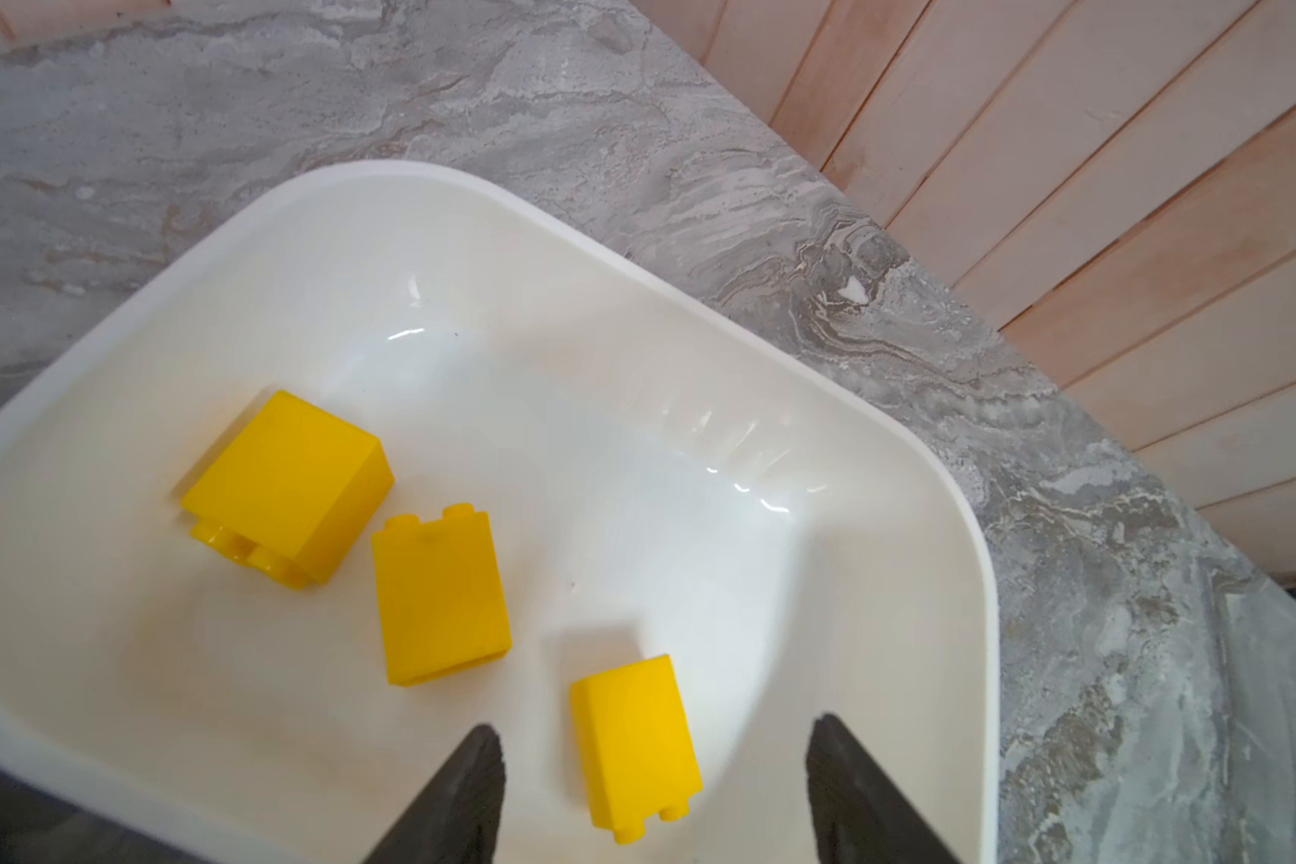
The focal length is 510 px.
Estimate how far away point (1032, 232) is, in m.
0.362
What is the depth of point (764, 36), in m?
0.385
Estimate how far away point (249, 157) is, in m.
0.216
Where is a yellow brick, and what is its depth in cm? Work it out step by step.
Pixel: (633, 747)
Edge pixels: (582, 766), (690, 737)
Span in pixels = √((690 − 582)² + (766 − 737)²) = 112 px
Actual span ≈ 3.5 cm
Distance = focal length × actual span / span in pixels = 510 × 3.5 / 112 = 15.9 cm
